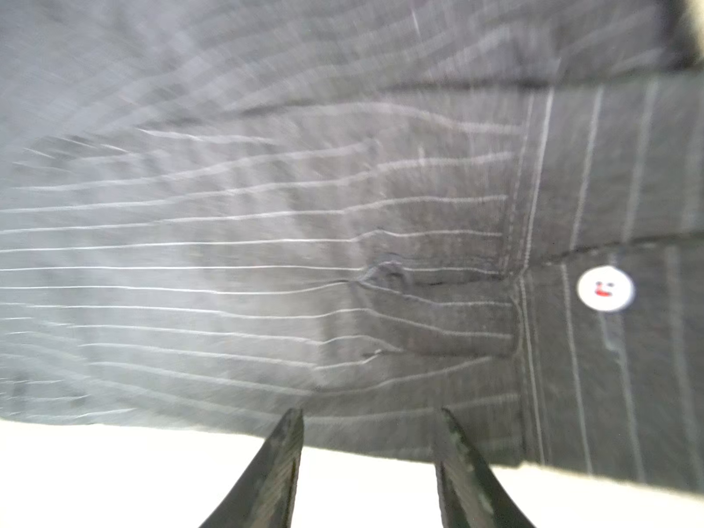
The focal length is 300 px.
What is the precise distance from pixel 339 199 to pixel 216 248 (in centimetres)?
7.0

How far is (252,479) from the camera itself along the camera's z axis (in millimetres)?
67

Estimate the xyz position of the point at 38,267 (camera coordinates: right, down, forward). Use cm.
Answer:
(-19.8, 0.2, 19.9)

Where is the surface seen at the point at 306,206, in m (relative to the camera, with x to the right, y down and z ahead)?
(-0.020, -0.024, 0.133)

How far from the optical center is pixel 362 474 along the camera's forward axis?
0.456ft

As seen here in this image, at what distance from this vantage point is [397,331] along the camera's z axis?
125mm

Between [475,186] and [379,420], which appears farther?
[379,420]

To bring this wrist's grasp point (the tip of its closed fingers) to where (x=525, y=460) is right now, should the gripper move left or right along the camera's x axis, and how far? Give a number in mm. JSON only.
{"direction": "right", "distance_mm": 60}

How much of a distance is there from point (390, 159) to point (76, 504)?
0.336m

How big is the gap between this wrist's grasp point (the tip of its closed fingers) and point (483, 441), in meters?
0.051

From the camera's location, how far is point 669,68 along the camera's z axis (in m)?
0.078

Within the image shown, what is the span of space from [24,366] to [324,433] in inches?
9.68

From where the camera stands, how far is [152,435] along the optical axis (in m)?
0.196

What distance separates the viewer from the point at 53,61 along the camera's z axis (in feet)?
0.584

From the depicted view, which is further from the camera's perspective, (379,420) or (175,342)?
(175,342)

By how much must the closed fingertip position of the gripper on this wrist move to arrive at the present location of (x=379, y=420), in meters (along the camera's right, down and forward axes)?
(0.008, 0.015, 0.037)

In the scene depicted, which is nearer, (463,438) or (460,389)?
(463,438)

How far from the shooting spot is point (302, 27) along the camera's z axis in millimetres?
133

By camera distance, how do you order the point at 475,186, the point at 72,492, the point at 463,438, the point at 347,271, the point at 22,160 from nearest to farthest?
the point at 463,438 → the point at 475,186 → the point at 347,271 → the point at 22,160 → the point at 72,492

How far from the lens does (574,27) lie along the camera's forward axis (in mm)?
88

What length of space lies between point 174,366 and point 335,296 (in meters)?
0.103

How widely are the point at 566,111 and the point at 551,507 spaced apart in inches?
5.07

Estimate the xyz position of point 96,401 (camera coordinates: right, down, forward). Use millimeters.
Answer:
(-169, 85, 207)

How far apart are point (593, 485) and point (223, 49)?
23.1 cm

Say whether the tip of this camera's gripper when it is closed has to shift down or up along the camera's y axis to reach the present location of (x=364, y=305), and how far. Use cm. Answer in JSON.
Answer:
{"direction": "up", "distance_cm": 3.3}

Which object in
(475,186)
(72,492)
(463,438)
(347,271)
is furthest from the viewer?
(72,492)

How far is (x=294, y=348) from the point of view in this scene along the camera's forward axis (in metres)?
0.143
